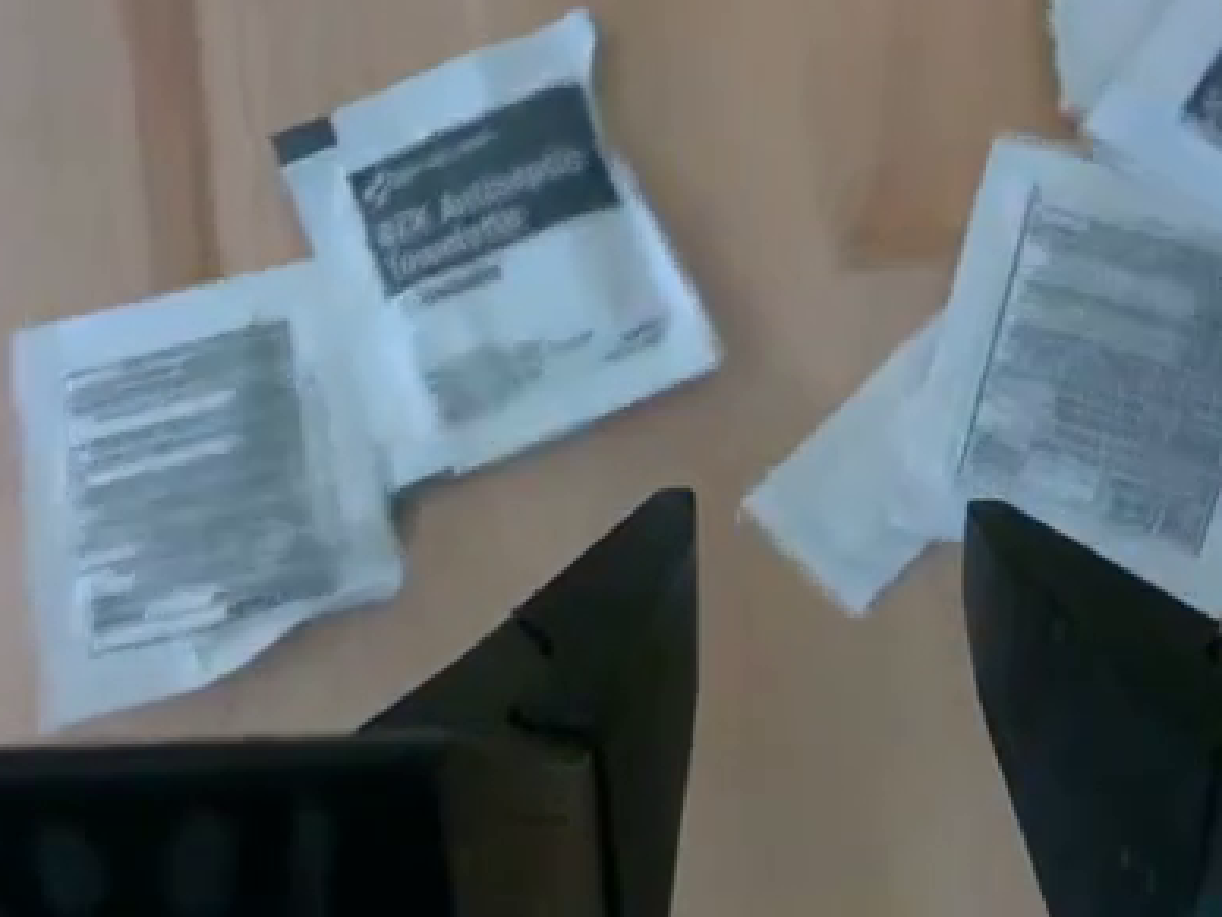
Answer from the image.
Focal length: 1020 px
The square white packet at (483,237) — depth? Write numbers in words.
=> One hundred forty-four millimetres
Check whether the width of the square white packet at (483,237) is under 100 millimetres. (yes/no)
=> Yes
